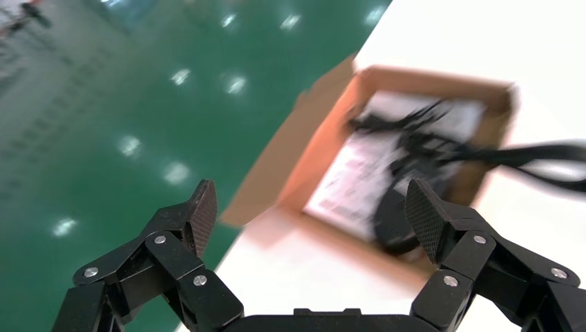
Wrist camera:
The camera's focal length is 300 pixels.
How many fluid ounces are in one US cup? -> There are 8 fluid ounces in one US cup.
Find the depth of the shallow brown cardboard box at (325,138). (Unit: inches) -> 15.9 inches
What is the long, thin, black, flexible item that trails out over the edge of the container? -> A cable.
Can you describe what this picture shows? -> A black two-jawed gripper is above a white surface with an open cardboard box holding a black cable and other items, next to a shiny green floor.
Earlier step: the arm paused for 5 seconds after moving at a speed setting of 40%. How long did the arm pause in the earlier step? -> The arm paused for 5 seconds.
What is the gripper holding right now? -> Nothing.
